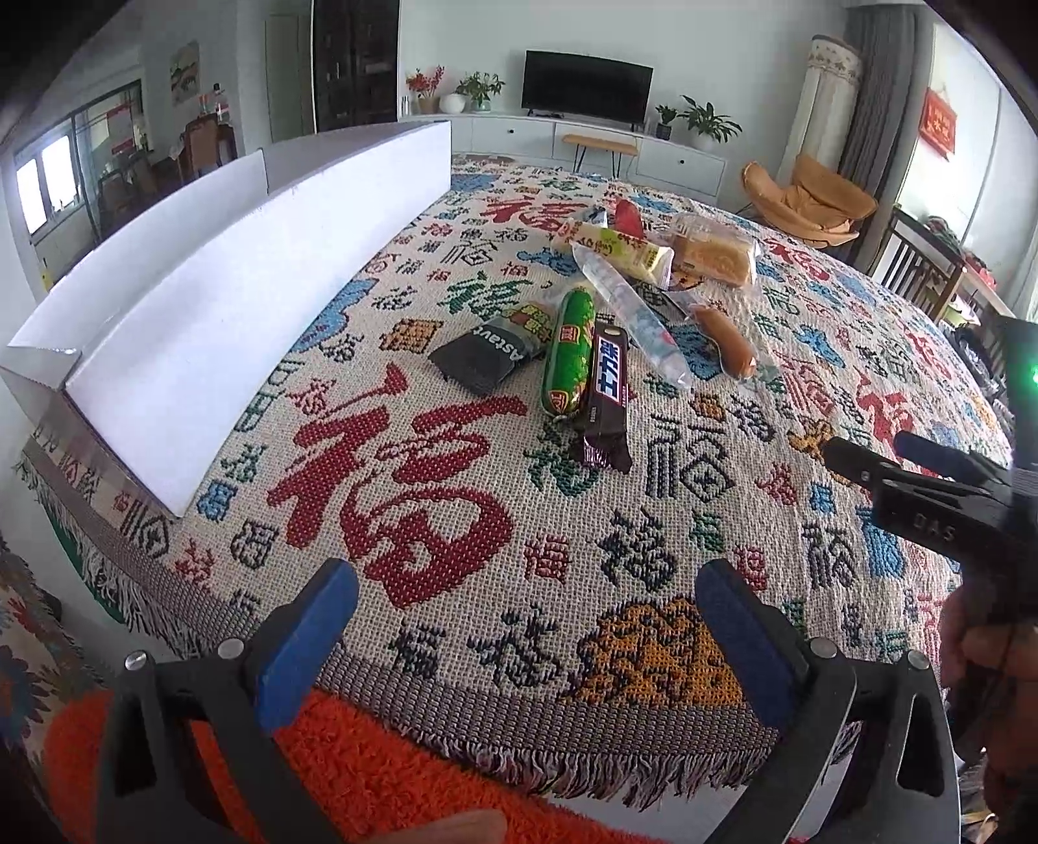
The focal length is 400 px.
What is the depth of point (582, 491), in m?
0.184
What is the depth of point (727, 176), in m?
2.069
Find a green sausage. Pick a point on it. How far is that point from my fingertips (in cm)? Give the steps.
Where the fingertips would meet: pixel (524, 550), depth ≈ 13.1 cm
Green sausage: pixel (567, 364), depth ≈ 20.3 cm
Forward = object depth - fingertip depth = 20.3 - 13.1 = 7.2 cm
Right of the fingertips ≈ 2.2 cm
Down from the fingertips ≈ -7.7 cm
Total distance = √(forward² + right² + down²) = √(7.2² + 2.2² + (-7.7)²) = 10.8 cm
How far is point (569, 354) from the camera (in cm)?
20.7
